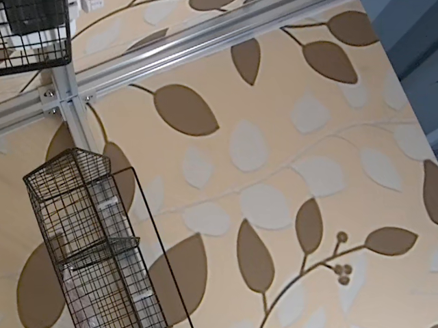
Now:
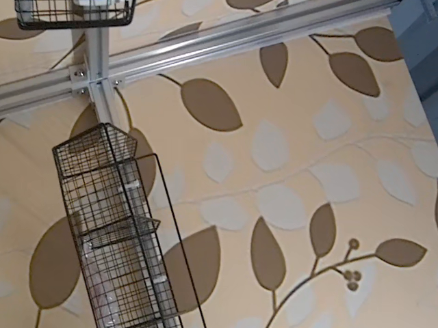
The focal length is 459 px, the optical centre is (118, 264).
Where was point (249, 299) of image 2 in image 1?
[239, 304]
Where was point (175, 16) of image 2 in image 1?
[139, 26]
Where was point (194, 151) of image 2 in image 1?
[172, 159]
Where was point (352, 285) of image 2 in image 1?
[343, 280]
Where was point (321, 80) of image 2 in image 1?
[296, 73]
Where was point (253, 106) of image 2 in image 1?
[228, 107]
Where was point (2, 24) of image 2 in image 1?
out of view
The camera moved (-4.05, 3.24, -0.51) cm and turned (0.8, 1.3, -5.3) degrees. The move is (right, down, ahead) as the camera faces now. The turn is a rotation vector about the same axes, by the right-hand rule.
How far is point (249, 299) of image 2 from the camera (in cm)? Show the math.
In image 1: (239, 304)
Lens distortion: small
Corrected for the turn = (239, 304) rotated by (-0.8, -1.3, 5.3) degrees = (224, 321)
Parallax in x = 224 - 249 = -25 px
Pixels from centre = 224 - 118 = 106 px
Depth = (focal length * move right - pixels from centre * move ahead) / parallax = (459 * (-4.05) - 106 * (-0.51)) / (-25) = (-1858.95 - (-54.06)) / (-25) = -1804.89 / (-25) = 72.2 cm
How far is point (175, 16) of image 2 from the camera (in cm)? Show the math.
In image 1: (139, 26)
Lens distortion: small, but non-square pixels can throw off triangulation
Depth ~ 69.4 cm
